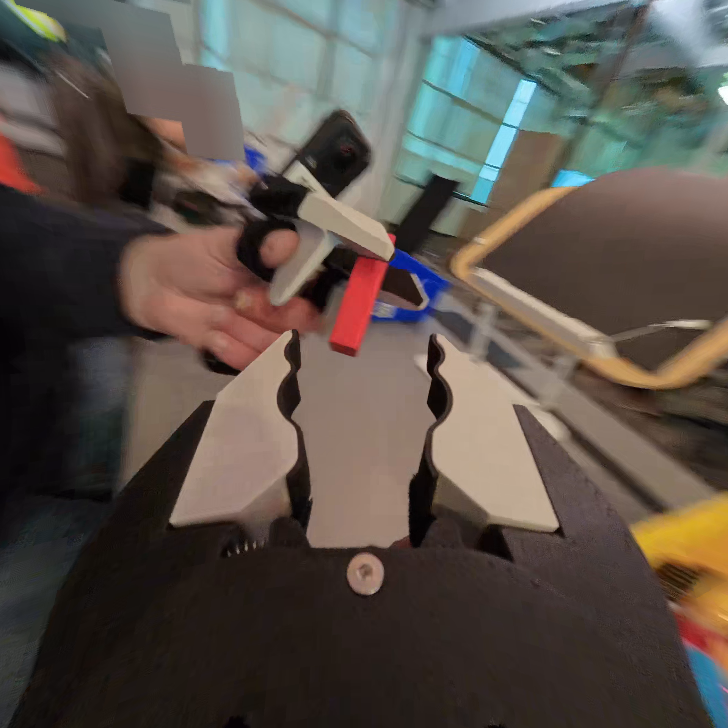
The depth of pixel (552, 383) is 43.4 centimeters.
Pixel (498, 5) has a depth from the camera of 308.6 centimeters.
Pixel (658, 375) sits 31.3 centimeters from the camera.
The vector from pixel (498, 5) to pixel (96, 580) has a length of 495.2 centimeters.
Looking at pixel (471, 338) and pixel (154, 328), the one further back is pixel (471, 338).
